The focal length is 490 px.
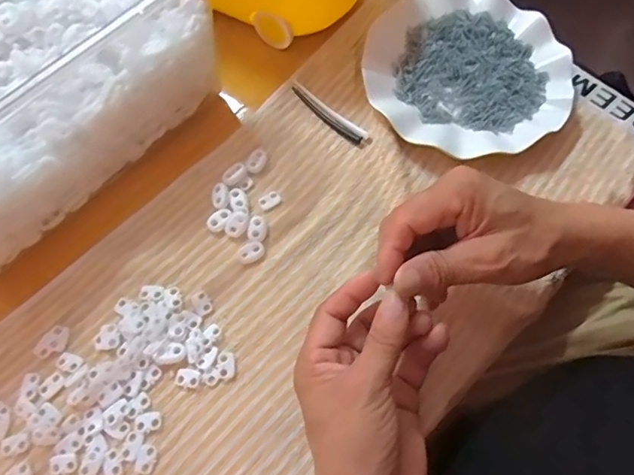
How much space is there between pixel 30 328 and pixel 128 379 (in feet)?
0.29

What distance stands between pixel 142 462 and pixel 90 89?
0.26 meters

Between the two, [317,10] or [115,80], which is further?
[317,10]

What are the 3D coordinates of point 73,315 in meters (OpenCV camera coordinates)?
(-0.183, 0.059, 0.384)

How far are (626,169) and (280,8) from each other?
1.093 feet

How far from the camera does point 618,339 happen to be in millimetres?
392

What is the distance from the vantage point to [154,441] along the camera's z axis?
34.3 cm

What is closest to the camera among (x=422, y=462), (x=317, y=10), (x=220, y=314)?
(x=422, y=462)

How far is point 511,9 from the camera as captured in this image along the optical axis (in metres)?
0.45

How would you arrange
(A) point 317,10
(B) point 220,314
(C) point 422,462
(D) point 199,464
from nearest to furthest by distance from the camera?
(C) point 422,462 → (D) point 199,464 → (B) point 220,314 → (A) point 317,10

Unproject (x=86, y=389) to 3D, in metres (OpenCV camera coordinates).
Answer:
(-0.162, 0.108, 0.357)

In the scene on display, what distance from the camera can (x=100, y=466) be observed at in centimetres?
33.6

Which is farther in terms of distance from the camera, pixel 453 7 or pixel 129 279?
pixel 453 7

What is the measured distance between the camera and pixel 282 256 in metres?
0.39

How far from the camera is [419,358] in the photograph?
314 millimetres

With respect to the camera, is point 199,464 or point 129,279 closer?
point 199,464

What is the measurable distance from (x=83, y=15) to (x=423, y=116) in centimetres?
27.7

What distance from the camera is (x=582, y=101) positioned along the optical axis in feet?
1.40

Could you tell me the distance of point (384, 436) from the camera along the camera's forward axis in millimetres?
256

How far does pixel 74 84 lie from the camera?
1.192ft

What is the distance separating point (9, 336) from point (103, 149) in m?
0.16

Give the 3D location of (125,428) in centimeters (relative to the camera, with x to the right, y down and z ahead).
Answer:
(-13.1, 13.2, 34.6)

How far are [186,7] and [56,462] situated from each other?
335mm
